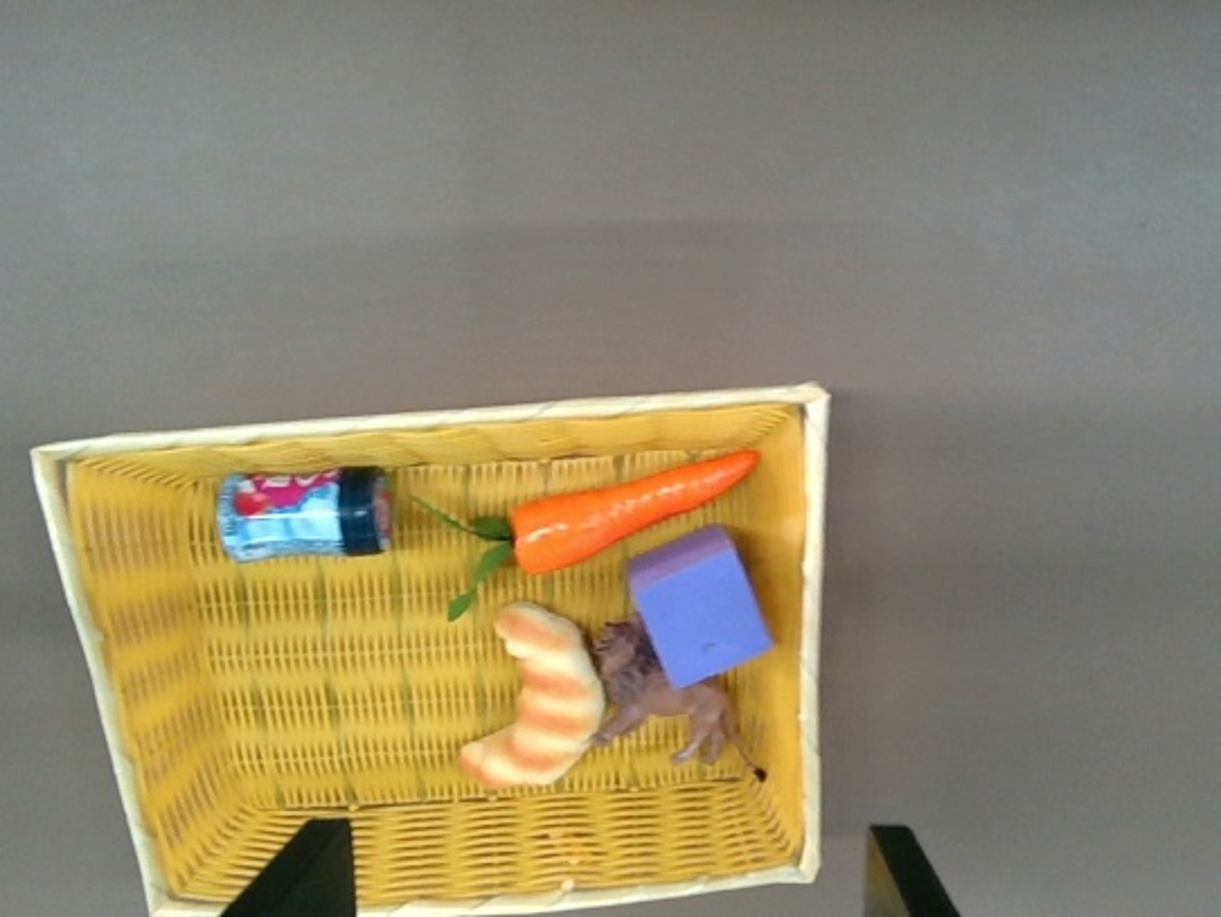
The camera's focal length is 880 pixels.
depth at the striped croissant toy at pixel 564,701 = 50 cm
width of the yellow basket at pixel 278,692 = 38 cm
